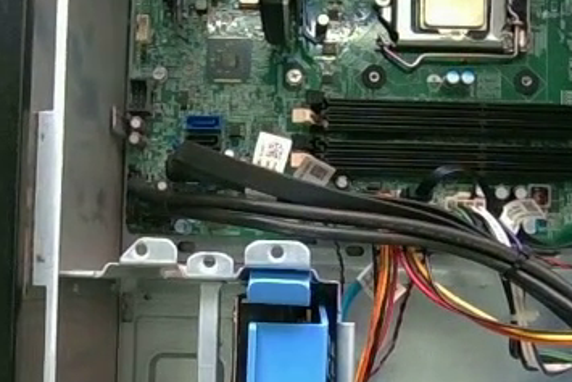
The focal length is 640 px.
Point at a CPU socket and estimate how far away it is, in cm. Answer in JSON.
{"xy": [461, 7], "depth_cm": 30.7}
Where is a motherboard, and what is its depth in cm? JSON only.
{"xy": [358, 31], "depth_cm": 31.2}
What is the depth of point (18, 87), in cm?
15.4
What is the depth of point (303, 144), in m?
0.306
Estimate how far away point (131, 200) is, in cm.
30.1
